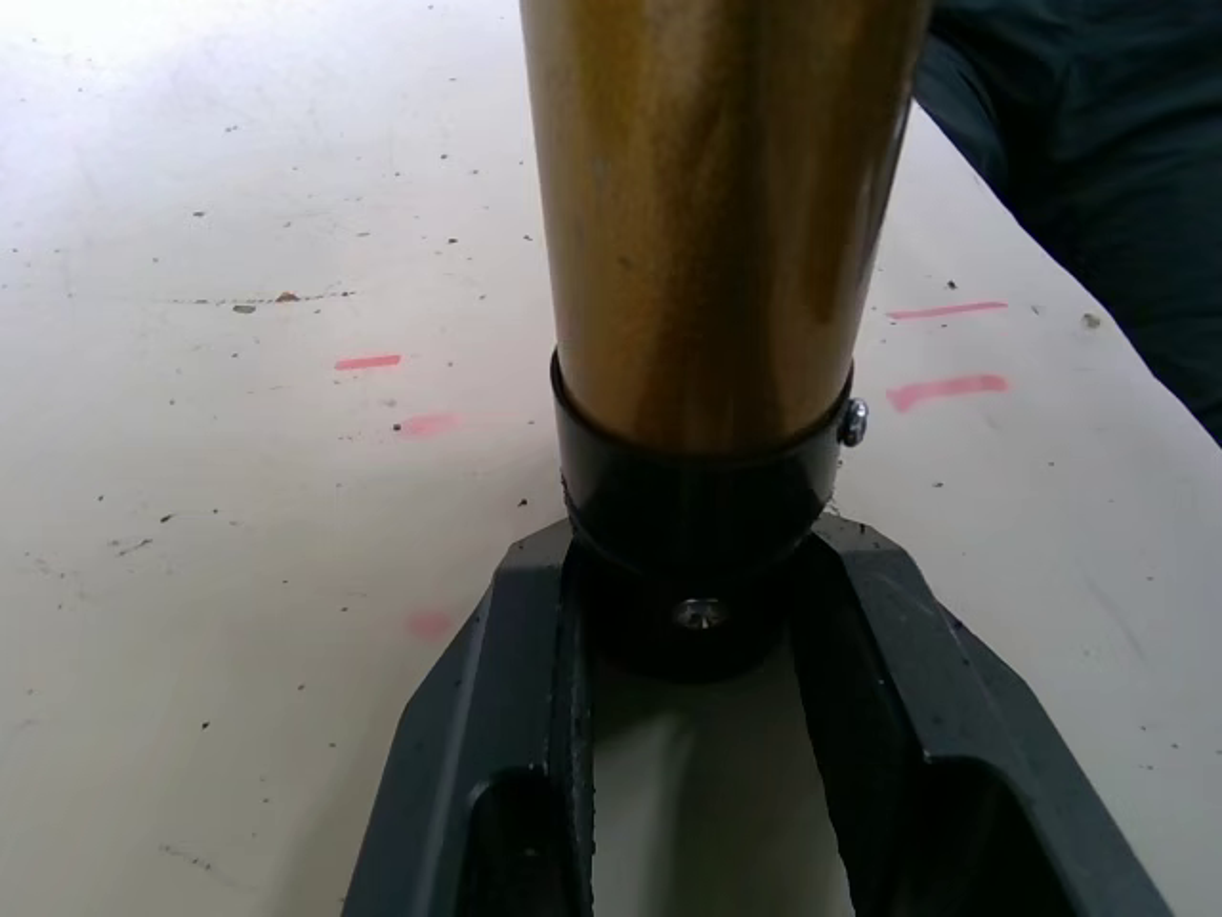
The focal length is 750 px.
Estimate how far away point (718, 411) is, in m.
0.06
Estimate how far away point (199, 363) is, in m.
0.13
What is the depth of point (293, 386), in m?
0.13
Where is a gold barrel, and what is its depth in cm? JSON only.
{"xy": [749, 325], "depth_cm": 5.7}
